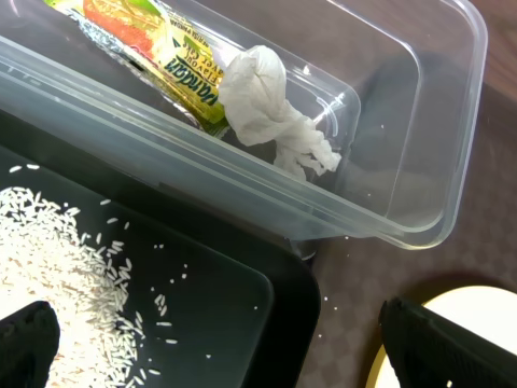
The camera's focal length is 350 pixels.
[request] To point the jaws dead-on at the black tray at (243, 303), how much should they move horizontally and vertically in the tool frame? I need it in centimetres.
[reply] right by 1.7, down by 8.2
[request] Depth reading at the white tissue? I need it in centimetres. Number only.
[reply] 19.3
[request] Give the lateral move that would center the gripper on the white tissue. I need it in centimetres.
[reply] right by 2.6
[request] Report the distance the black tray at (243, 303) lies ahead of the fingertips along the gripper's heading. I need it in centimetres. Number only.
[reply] 9.3
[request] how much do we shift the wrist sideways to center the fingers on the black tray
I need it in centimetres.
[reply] right by 1.7
